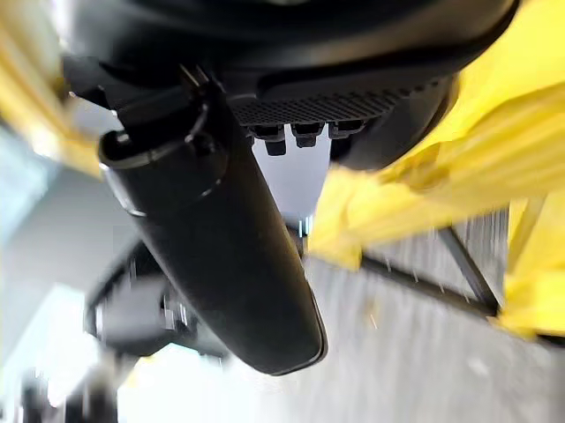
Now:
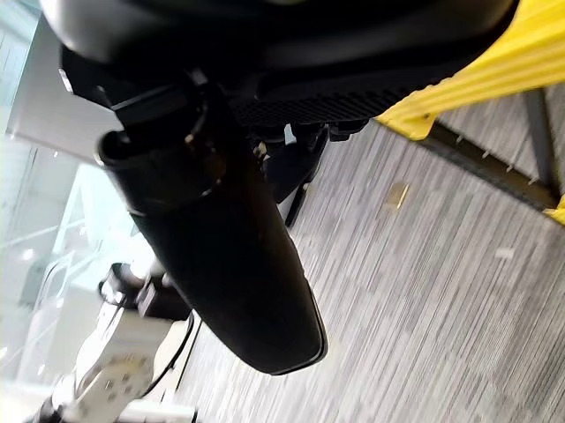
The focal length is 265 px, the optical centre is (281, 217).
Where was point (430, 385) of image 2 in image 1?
out of view
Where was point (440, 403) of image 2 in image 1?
out of view
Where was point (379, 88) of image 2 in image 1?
on the gripper
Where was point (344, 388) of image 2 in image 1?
out of view
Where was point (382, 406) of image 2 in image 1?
out of view
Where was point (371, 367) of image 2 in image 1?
out of view
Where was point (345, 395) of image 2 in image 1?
out of view
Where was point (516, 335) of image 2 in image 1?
out of view
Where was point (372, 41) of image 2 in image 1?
on the gripper
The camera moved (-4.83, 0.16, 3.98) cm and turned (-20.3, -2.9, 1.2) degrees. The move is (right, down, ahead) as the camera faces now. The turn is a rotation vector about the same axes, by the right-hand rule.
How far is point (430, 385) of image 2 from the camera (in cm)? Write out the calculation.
Same point in image 1: out of view, so can't triangulate
Estimated depth ≈ 75.0 cm
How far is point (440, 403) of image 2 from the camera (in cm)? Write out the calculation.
Same point in image 1: out of view, so can't triangulate
Estimated depth ≈ 71.6 cm
